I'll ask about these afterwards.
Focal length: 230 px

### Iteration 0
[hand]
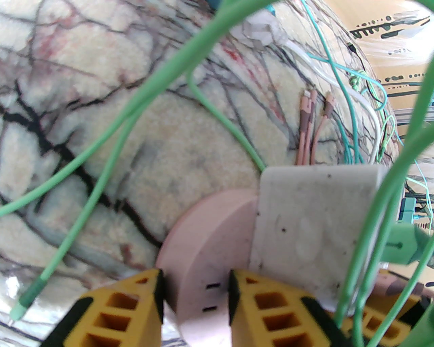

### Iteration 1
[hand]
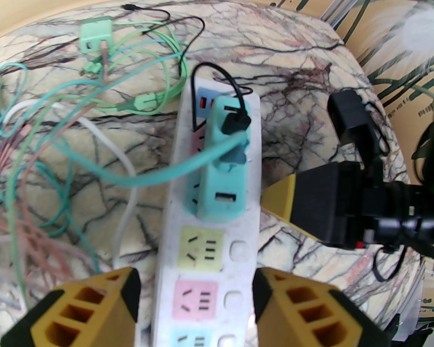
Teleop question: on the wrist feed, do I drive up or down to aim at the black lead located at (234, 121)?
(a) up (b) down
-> a
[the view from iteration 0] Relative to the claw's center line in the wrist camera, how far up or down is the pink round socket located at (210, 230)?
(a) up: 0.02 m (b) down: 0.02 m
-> a
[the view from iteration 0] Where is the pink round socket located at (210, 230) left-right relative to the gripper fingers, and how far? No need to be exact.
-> right: 0.01 m
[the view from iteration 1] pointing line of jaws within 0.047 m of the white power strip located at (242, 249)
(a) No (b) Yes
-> a
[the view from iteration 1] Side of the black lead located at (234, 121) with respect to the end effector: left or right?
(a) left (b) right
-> b
